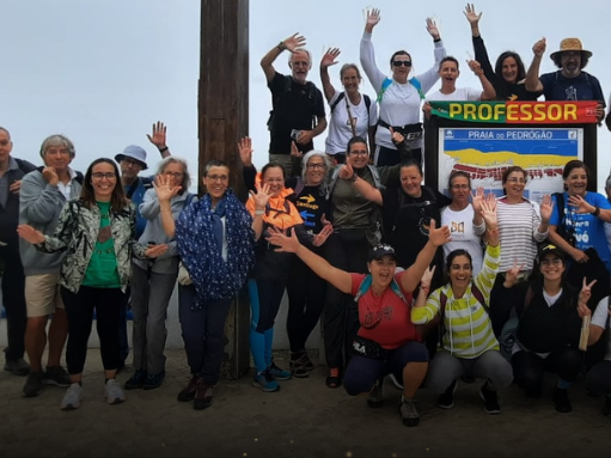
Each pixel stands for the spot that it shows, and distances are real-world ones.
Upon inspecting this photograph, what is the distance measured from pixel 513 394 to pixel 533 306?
2.37 ft

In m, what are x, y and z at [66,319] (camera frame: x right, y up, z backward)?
(-1.82, -0.68, -4.51)

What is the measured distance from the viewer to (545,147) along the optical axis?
179 inches

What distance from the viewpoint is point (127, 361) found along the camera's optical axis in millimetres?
5217

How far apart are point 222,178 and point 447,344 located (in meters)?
2.08

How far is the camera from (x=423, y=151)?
4809 mm

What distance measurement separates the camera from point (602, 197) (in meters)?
4.17

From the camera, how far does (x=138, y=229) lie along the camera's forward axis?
15.2ft

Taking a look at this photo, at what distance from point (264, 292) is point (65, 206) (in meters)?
1.58

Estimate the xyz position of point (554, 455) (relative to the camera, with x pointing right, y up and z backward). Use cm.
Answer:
(154, -139, -339)

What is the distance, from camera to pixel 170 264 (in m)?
4.39

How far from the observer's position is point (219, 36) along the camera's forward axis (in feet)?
14.6

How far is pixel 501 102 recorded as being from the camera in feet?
15.0

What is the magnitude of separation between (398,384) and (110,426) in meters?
1.98

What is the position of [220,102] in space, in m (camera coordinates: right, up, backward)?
(-0.69, 1.05, -4.51)

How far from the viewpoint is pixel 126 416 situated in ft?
13.2

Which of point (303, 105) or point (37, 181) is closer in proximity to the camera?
point (37, 181)

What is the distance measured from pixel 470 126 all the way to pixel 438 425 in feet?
8.10

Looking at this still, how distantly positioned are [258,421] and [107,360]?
1.21 m

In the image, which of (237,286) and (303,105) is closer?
(237,286)

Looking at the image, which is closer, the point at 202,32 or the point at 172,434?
the point at 172,434
